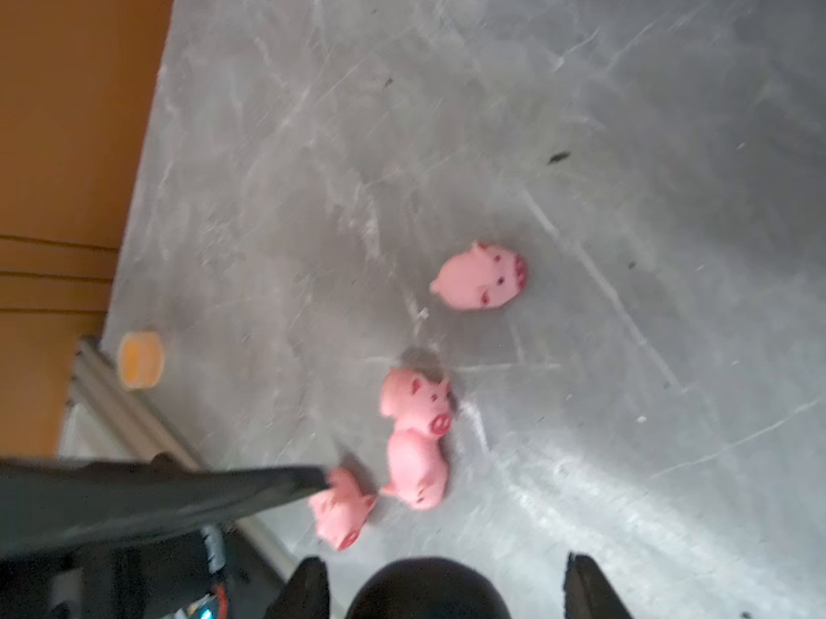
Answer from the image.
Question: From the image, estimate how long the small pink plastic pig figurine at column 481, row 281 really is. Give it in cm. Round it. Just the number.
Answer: 5

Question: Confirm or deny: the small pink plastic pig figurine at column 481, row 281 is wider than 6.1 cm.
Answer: no

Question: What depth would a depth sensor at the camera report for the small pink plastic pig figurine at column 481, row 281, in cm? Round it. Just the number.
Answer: 26

